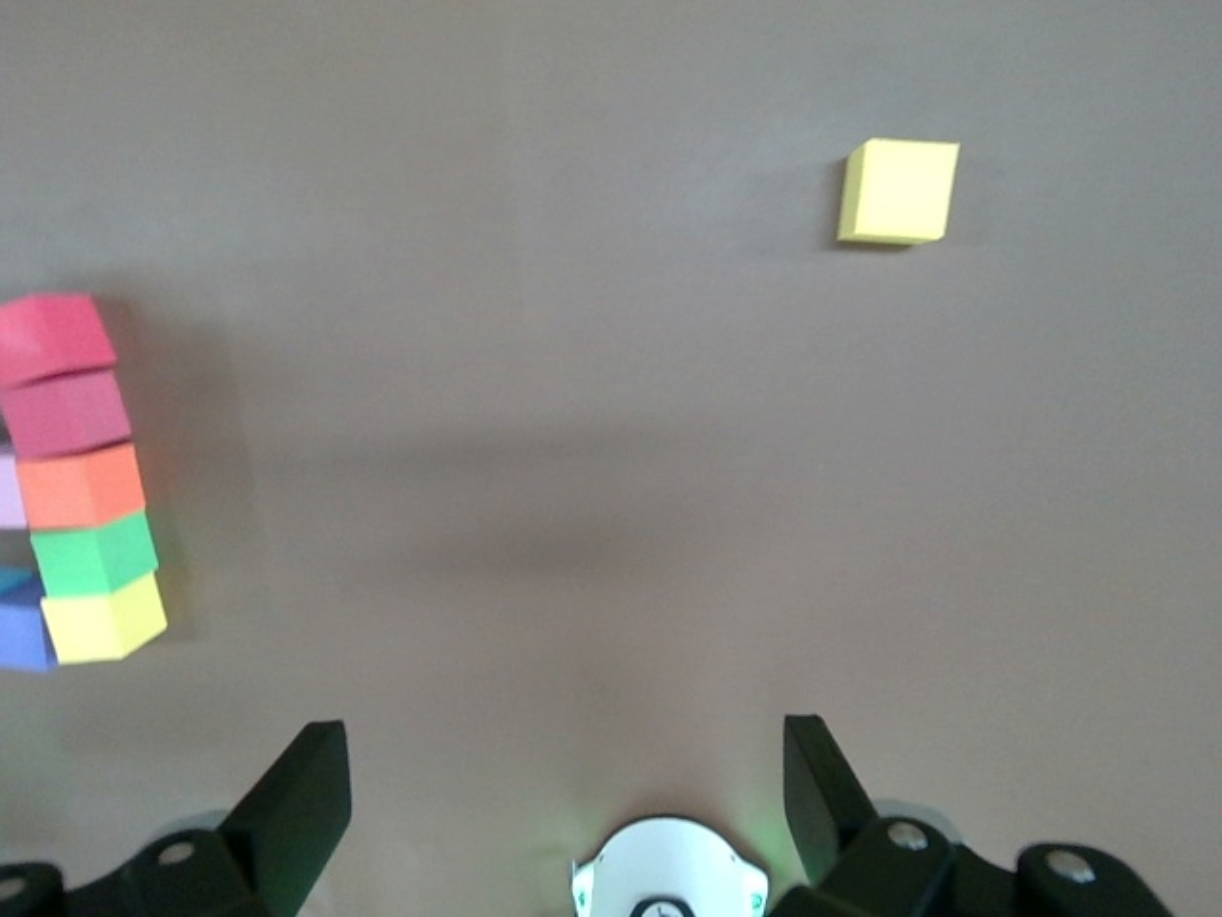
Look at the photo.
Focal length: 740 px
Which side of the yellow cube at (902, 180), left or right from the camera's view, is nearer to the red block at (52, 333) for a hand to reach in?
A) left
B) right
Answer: A
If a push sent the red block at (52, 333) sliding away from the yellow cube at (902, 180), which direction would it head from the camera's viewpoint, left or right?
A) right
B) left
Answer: B
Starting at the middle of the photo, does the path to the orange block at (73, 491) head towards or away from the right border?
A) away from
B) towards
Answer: A
